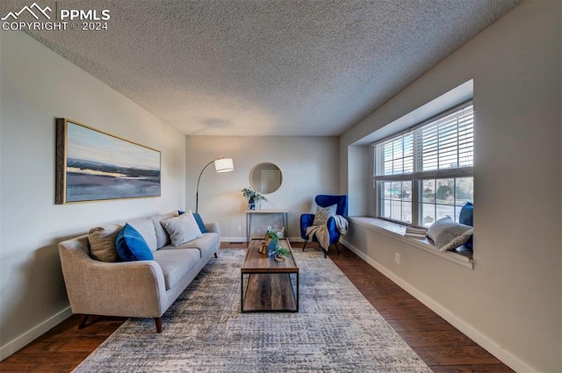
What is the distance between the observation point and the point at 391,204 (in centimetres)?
353

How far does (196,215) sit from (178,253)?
3.72ft

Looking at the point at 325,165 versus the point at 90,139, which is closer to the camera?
the point at 90,139

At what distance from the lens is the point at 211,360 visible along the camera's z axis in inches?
56.9

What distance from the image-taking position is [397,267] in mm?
2594

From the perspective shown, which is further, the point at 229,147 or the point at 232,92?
the point at 229,147

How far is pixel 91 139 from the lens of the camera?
2.16 m

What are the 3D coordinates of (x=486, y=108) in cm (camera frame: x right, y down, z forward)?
(151, -57, 155)

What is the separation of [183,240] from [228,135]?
2546 mm

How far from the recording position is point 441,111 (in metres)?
2.34

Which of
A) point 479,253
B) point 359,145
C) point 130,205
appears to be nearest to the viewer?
point 479,253

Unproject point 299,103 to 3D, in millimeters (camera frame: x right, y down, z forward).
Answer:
(257, -1136, 2877)

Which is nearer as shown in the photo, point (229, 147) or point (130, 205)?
point (130, 205)

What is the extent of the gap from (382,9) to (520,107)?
1.08 meters

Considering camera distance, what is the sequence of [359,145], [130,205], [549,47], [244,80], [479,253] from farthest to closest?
[359,145]
[130,205]
[244,80]
[479,253]
[549,47]

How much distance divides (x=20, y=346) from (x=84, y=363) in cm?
61

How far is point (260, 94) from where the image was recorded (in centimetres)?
260

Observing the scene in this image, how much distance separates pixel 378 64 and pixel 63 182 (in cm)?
304

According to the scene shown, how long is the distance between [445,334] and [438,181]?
1.56 meters

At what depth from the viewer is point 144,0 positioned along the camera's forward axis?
1.32 meters

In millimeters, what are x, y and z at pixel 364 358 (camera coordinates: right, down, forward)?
(580, 1191, 1462)

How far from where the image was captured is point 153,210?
3.33 m

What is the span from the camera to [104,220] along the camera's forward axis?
235 cm
